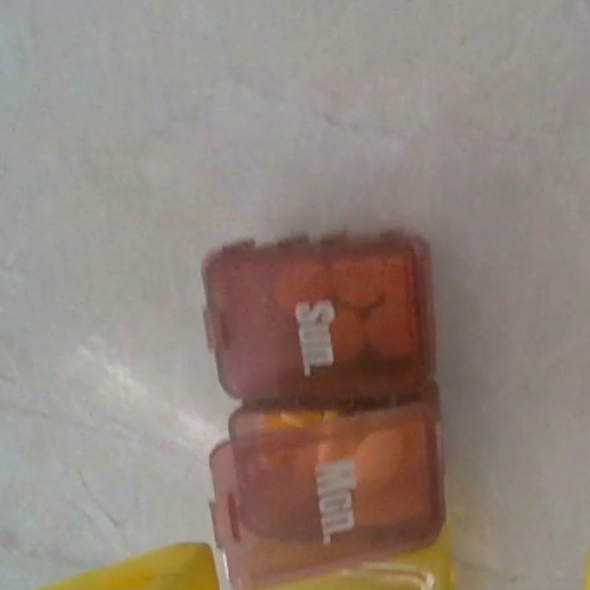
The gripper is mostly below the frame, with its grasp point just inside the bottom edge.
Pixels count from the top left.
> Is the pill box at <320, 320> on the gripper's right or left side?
Left
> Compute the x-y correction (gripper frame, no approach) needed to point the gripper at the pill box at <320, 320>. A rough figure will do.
0.01 m to the left, 0.02 m up
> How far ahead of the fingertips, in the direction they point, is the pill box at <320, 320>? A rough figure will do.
0.04 m
